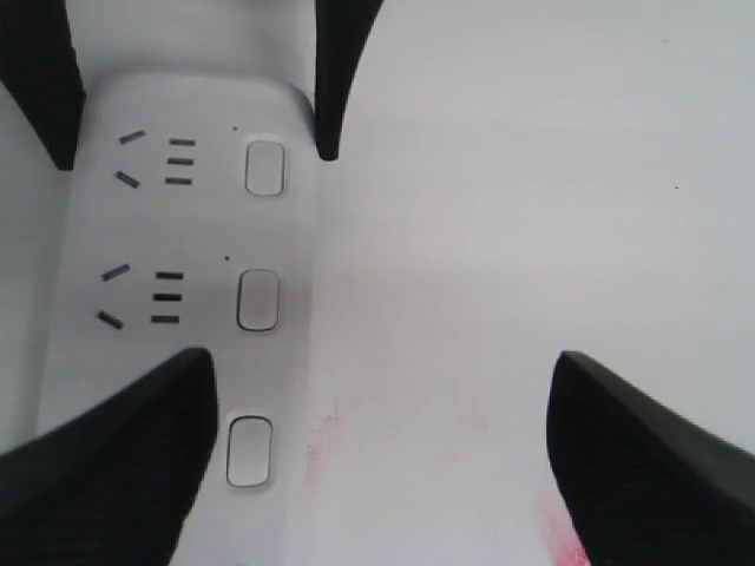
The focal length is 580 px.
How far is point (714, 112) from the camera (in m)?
0.249
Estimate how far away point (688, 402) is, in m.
0.216
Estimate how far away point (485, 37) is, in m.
0.240
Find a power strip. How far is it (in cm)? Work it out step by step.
Location: (186, 247)
Edge pixels: (53, 315), (308, 324)
Apparent size = sqrt((308 - 53)^2 + (324 - 315)^2) = 255 px
True size ≈ 7.0 cm
Depth = focal length * true size / apparent size = 580 * 7.0 / 255 = 15.9 cm
